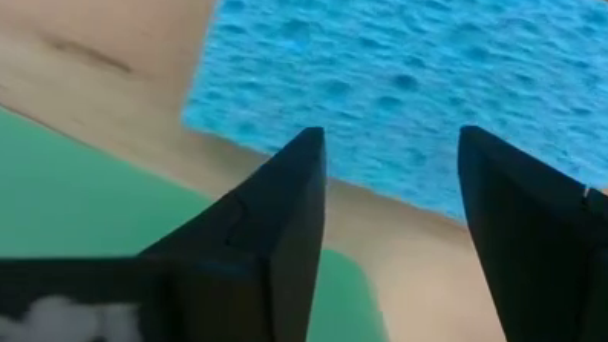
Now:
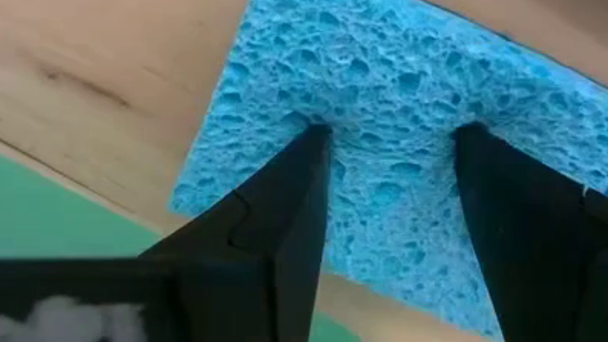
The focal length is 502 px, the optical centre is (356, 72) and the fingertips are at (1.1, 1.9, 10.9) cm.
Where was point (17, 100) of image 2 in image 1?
[27, 71]
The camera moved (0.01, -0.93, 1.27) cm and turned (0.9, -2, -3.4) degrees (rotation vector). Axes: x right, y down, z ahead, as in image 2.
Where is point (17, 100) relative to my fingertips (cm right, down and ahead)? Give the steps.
In image 1: (27, 71)
Lens distortion: small
With the camera's turn undone = (27, 71) rotated by (-0.9, 2, 3.4) degrees = (52, 60)
Disparity in y = 60 - 100 = -40 px
Pixels from centre = 60 - 72 = -12 px
Depth = (focal length * move down - pixels from centre * move ahead) / disparity = (502 * (-0.93) - (-12) * 1.27) / (-40) = (-466.86 - (-15.24)) / (-40) = -451.62 / (-40) = 11.3 cm
Right of the camera = (x - centre x) * depth / focal length = (17 - 356) * 11.3 / 502 = -7.6 cm
Down from the camera = (y - centre y) * depth / focal length = (100 - 72) * 11.3 / 502 = 0.6 cm
From the fingertips = (right, down, depth) - fingertips = (-7.6, 0.6, 11.3) - (1.1, 1.9, 10.9) = (-8.7, -1.3, 0.4) cm
Between the fingers? no
